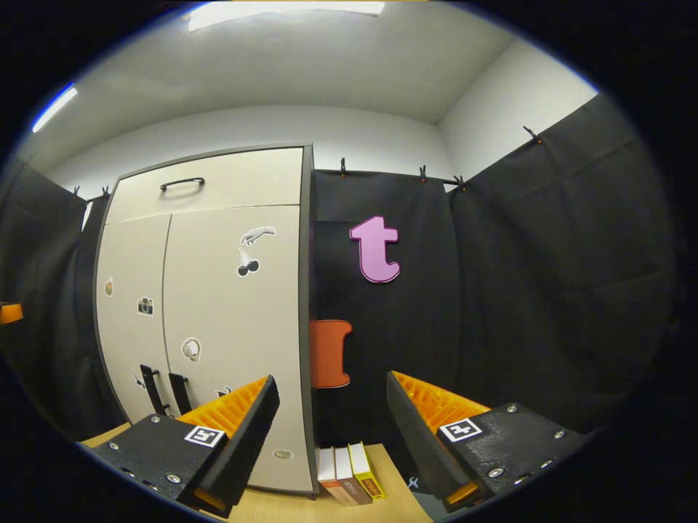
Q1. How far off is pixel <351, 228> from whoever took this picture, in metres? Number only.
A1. 0.899

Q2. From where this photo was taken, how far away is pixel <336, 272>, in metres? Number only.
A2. 0.823

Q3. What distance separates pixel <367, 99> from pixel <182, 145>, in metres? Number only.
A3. 1.732

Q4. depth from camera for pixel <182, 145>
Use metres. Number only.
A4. 1.267

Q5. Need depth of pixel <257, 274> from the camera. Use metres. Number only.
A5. 0.375

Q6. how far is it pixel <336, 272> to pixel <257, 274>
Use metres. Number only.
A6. 0.463

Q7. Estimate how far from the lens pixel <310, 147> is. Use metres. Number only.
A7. 0.459

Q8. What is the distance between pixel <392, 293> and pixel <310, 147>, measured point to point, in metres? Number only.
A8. 0.620

